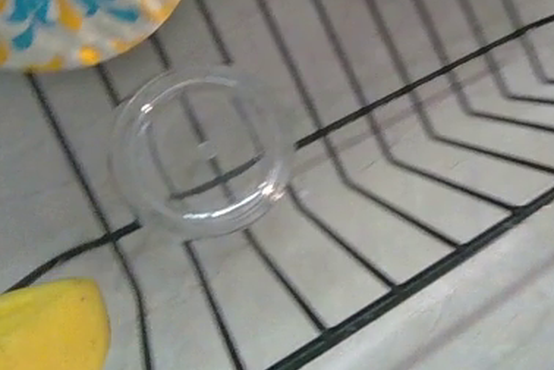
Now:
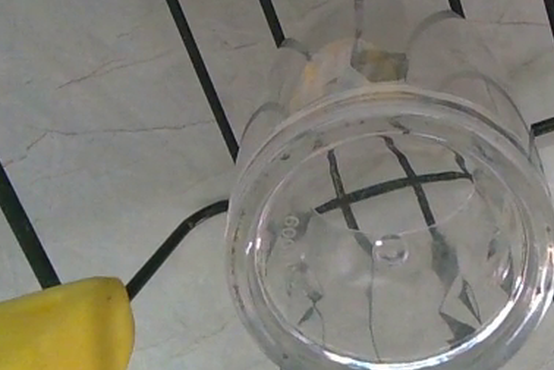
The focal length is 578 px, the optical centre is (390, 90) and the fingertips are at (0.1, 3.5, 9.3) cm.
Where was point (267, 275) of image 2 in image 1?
[142, 179]
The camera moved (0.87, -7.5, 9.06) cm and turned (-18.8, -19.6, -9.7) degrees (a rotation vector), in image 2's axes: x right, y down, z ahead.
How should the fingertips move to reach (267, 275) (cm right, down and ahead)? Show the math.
Same point in image 1: (142, 179)
Lens distortion: small
Corrected for the turn = (142, 179) rotated by (18.8, 19.6, 9.7) degrees = (358, -37)
Disparity in y = -37 - 275 = -312 px
Pixels from centre = -37 - 90 = -127 px
Depth = (focal length · move down - pixels from centre · move ahead) / disparity = (578 · (-7.5) - (-127) · 9.06) / (-312) = (-4335 - (-1150.62)) / (-312) = -3184.38 / (-312) = 10.2 cm
Right of the camera = (x - centre x) · depth / focal length = (267 - 390) · 10.2 / 578 = -2.2 cm
Down from the camera = (y - centre y) · depth / focal length = (275 - 90) · 10.2 / 578 = 3.3 cm
Offset = (right, down, depth) - fingertips = (-2.2, 3.3, 10.2) - (0.1, 3.5, 9.3) = (-2.3, -0.2, 0.9) cm
If I closed now, would that point be between the fingertips? maybe
